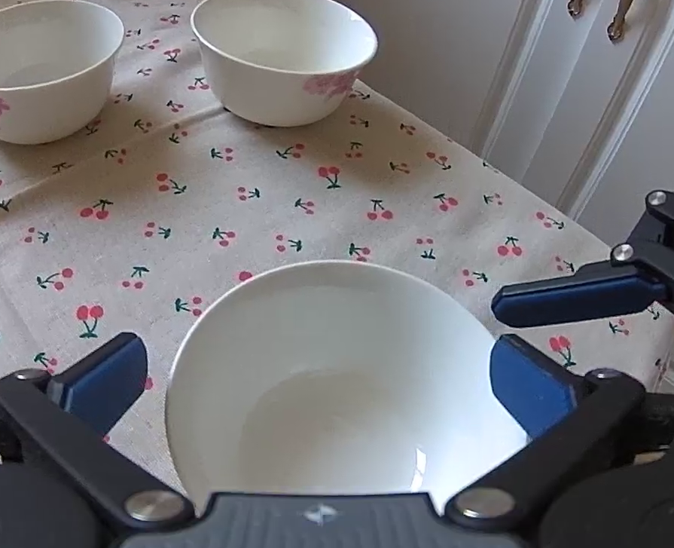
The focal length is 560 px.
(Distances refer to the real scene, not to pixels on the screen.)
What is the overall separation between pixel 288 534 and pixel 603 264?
0.486 ft

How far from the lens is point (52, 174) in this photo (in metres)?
0.266

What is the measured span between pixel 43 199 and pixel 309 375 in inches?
6.68

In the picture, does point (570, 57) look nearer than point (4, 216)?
No

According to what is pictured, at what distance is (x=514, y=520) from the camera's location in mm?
58

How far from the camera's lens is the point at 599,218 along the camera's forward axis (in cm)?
67.7

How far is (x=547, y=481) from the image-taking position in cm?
6.5

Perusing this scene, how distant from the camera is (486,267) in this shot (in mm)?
278

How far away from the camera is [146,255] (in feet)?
0.806

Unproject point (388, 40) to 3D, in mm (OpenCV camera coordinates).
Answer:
(77, -334, 758)

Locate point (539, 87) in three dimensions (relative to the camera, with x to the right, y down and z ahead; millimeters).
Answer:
(256, -228, 644)

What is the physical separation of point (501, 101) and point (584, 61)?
0.137 metres

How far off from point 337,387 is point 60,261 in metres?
0.141

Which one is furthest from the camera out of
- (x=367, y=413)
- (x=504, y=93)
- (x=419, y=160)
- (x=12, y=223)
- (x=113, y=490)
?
(x=504, y=93)

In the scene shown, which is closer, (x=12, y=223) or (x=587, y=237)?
(x=12, y=223)

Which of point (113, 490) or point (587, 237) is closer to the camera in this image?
point (113, 490)

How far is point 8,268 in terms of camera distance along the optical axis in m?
0.223

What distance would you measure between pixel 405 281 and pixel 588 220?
1.958 ft

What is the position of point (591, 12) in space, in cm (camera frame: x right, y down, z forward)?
(29.7, -29.1, 54.7)

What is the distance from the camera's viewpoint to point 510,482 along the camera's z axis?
6.5 cm

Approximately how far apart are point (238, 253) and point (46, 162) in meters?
0.122

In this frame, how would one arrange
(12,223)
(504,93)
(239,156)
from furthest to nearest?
(504,93)
(239,156)
(12,223)

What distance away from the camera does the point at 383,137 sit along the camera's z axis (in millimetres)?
333
